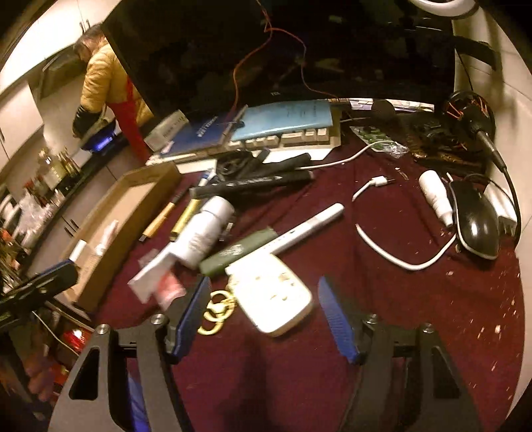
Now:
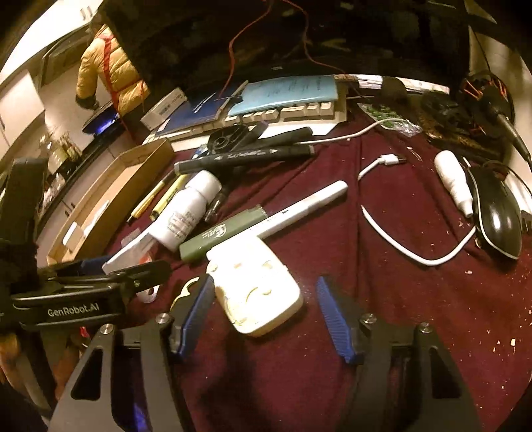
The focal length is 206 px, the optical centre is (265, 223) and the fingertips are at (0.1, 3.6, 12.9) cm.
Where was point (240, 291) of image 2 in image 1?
[260, 299]
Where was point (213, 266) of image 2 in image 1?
[234, 280]
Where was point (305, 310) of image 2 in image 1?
[313, 313]
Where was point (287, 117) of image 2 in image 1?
[287, 143]
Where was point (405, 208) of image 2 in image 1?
[393, 223]
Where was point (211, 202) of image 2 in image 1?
[225, 224]
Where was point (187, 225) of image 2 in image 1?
[205, 245]
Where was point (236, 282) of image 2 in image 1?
[256, 292]
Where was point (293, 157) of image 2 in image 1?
[295, 181]
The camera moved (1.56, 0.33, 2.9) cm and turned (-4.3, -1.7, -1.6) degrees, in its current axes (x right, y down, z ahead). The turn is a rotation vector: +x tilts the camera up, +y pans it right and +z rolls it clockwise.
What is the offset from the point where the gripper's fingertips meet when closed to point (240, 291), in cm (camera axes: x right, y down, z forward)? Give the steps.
Match in image 1: (260, 299)
Lens distortion: too large to triangulate
Depth ≈ 12.4 cm
Right of the camera ≈ -1.6 cm
Down from the camera ≈ 4.3 cm
Offset = (right, down, depth) − fingertips = (-1.6, 4.3, 12.4) − (0.1, 3.6, 12.9) = (-1.7, 0.7, -0.5) cm
Between the fingers? yes
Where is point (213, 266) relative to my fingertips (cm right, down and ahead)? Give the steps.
Match in image 1: (234, 280)
Lens distortion: small
Without the rotation = (234, 280) rotated by (4.3, 1.7, 1.6) degrees = (239, 263)
Parallax in x = 239 − 213 = 26 px
Pixels from centre = 239 − 265 = -26 px
Depth = (focal length × move right − pixels from centre × move ahead) / parallax = (206 × 1.56 − (-26) × 2.9) / 26 = (321.36 − (-75.4)) / 26 = 396.76 / 26 = 15.3 cm
Right of the camera ≈ -4.0 cm
Down from the camera ≈ 3.3 cm
Offset = (right, down, depth) − fingertips = (-4.0, 3.3, 15.3) − (0.1, 3.6, 12.9) = (-4.1, -0.3, 2.4) cm
Between the fingers? no
